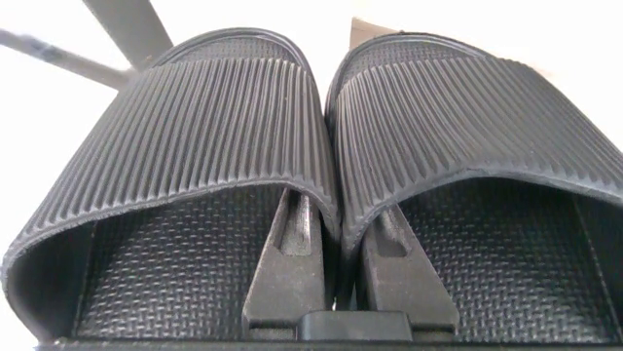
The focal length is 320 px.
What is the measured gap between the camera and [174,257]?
0.10 m

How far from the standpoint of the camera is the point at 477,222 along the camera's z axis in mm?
108

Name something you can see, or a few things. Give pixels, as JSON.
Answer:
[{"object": "black slippers", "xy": [224, 127]}]

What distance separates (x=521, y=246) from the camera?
4.04 inches
